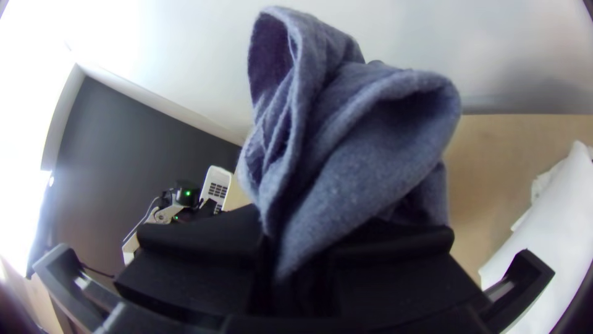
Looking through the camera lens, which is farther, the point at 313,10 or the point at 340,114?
the point at 313,10

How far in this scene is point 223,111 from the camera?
0.95m

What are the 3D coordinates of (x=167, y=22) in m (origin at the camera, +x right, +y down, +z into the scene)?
(-0.300, -0.277, 0.367)

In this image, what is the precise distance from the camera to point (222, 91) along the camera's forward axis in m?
0.71

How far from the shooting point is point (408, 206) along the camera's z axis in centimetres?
7.1

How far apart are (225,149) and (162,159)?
59.2cm

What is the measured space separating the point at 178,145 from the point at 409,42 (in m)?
1.78

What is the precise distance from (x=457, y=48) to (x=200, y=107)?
1.07m

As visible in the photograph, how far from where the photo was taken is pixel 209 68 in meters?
0.57

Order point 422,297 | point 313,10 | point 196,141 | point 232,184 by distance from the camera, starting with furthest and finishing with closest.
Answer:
1. point 196,141
2. point 232,184
3. point 313,10
4. point 422,297

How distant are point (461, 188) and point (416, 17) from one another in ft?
0.88

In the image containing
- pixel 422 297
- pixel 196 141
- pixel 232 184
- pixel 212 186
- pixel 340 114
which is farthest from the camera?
pixel 196 141

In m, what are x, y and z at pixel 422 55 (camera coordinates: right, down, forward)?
(0.207, -0.141, 0.284)

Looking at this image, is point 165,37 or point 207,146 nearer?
point 165,37

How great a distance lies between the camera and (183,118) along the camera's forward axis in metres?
1.47

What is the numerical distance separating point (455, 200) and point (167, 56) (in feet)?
2.64

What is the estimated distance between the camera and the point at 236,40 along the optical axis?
15.90 inches

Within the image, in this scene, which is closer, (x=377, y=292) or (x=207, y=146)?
(x=377, y=292)

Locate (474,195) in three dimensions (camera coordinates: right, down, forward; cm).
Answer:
(27.6, 8.3, 23.5)

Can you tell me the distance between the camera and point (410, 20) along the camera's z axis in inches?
9.08

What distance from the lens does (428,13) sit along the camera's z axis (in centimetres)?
20.4

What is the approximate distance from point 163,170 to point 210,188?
0.65 metres

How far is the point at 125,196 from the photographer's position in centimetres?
130.2
